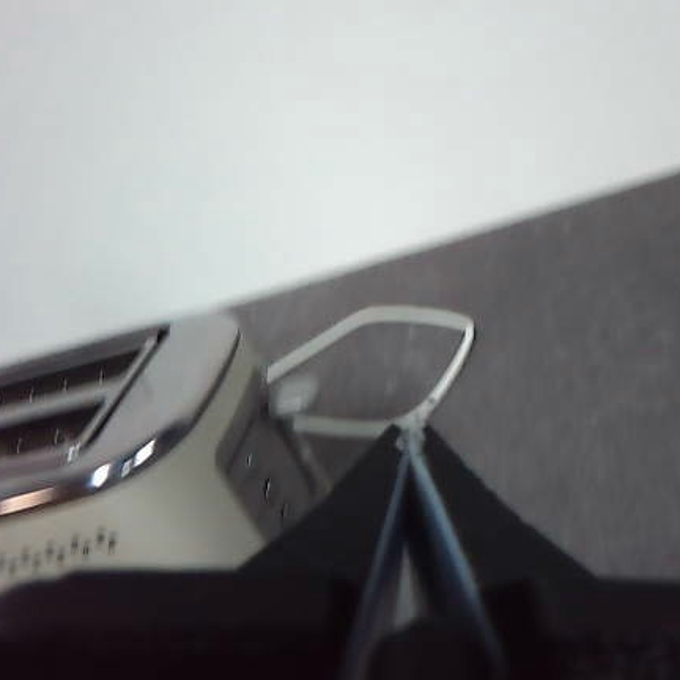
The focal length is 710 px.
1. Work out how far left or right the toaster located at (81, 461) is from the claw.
6.0 in to the left.
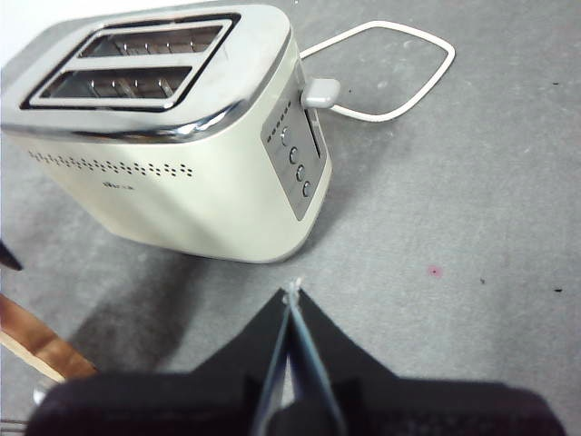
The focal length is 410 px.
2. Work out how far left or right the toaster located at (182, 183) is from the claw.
3.3 in to the left.
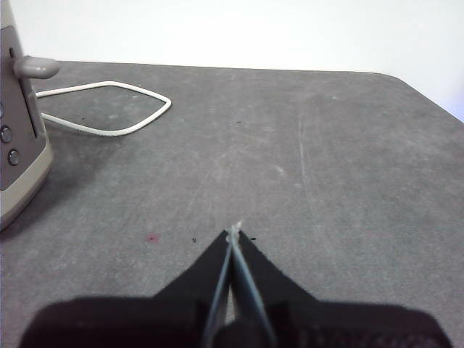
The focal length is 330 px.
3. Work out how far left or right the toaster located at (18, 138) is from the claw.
7.1 in to the left.
